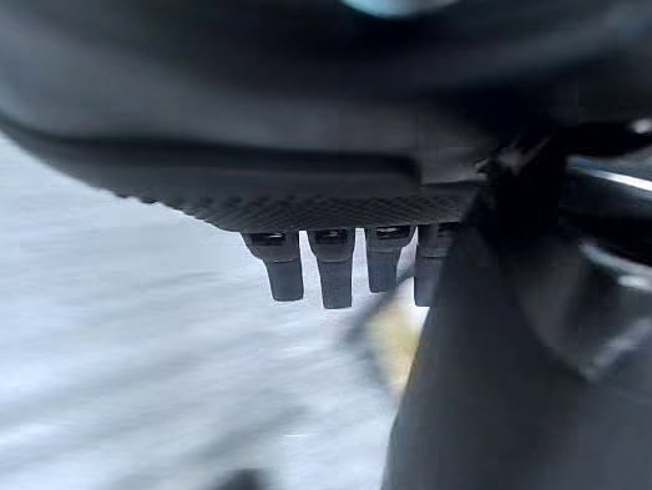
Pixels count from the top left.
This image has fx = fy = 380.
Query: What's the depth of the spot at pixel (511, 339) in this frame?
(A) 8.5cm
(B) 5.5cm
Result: B
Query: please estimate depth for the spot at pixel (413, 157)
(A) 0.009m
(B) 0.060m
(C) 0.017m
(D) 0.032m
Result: B
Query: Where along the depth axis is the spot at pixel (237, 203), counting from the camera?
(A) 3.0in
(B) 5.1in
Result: A
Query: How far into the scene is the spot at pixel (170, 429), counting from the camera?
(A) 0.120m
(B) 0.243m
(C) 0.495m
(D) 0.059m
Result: C
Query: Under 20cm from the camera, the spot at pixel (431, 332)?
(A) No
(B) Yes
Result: B
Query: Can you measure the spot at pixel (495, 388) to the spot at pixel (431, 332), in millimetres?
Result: 15mm
